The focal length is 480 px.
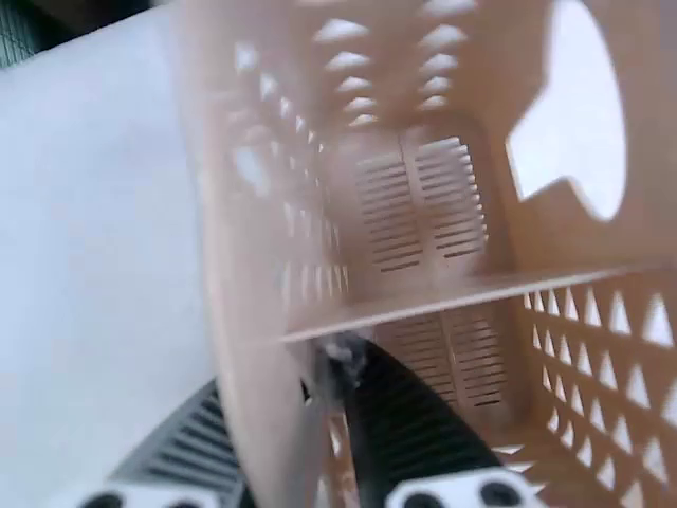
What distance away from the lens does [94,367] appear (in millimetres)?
248

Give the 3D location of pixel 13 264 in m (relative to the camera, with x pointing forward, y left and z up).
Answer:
(0.264, 0.179, -0.005)

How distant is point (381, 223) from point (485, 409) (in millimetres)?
93

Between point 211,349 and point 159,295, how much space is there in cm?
4.0

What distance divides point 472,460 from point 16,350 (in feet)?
0.857

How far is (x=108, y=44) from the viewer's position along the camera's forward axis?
10.82 inches

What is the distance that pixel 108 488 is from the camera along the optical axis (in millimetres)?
74

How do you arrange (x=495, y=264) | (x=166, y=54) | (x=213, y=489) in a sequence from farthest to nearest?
(x=166, y=54), (x=495, y=264), (x=213, y=489)

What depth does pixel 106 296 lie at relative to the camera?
25.3cm

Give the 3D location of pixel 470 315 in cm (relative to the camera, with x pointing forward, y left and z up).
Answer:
(22.1, -6.1, -2.8)

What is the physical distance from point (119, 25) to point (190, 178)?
0.105m

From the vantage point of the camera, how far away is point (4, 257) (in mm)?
265

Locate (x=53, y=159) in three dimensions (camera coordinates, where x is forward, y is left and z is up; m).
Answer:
(0.269, 0.161, 0.054)

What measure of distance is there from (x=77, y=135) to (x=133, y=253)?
0.254 feet

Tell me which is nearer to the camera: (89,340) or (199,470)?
(199,470)

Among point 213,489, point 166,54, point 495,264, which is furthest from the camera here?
point 166,54

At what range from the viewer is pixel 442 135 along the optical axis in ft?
0.730

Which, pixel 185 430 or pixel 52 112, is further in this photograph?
pixel 52 112

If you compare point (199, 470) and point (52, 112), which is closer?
point (199, 470)

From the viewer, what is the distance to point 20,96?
0.279 metres

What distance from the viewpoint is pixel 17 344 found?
10.10 inches

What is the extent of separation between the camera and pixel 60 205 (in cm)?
26.5

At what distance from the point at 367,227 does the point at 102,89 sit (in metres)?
0.175
